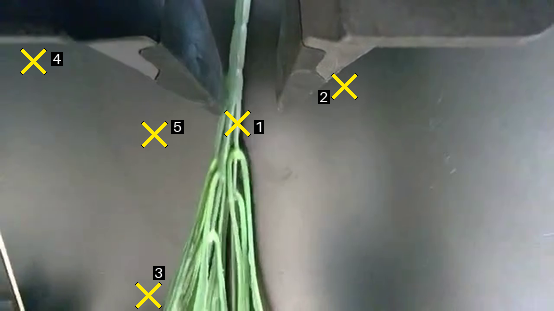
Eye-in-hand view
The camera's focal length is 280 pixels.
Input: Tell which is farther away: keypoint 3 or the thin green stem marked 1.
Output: keypoint 3
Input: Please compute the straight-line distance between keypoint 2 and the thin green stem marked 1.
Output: 0.048 metres
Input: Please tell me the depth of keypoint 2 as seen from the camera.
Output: 0.117 metres
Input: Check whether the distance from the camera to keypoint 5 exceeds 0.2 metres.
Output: no
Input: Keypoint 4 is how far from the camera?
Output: 0.125 metres
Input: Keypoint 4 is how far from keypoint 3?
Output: 0.125 metres
